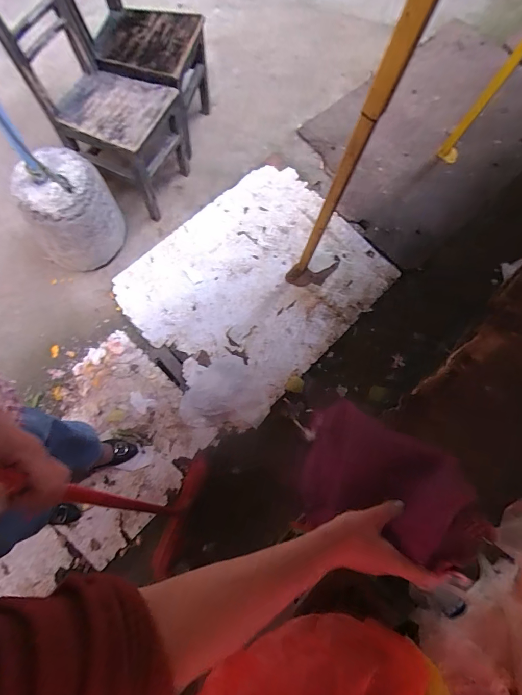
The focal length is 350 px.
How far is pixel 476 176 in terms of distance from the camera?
166.4 cm

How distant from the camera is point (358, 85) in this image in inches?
69.61

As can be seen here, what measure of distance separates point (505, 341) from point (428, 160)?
1225mm

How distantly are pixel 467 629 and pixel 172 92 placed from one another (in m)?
1.574

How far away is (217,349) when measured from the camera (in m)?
1.308

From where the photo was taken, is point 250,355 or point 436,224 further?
point 436,224

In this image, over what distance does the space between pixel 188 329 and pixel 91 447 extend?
0.534m

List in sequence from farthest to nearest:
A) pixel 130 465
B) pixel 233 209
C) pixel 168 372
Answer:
pixel 233 209 → pixel 168 372 → pixel 130 465

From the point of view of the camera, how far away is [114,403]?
121.1cm

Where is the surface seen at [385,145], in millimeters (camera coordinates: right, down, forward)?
(538, -883, 1621)

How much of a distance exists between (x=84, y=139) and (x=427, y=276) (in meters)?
1.387

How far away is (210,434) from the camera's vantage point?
1209 mm

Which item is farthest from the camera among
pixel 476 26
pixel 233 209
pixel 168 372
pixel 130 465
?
pixel 476 26

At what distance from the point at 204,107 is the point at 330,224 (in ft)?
2.544

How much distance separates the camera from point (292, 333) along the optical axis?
1.350 metres

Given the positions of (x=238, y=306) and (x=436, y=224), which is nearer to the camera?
(x=238, y=306)

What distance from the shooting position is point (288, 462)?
116.0 centimetres

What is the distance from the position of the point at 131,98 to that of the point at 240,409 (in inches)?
45.58

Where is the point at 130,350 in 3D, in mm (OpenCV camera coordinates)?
(-489, 12, 1285)

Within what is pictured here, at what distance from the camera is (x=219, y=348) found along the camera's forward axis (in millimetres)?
1314

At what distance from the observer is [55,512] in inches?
42.50

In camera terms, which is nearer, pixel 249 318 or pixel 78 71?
pixel 249 318

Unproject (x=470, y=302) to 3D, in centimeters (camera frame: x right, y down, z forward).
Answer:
(79.9, -16.9, 142.9)
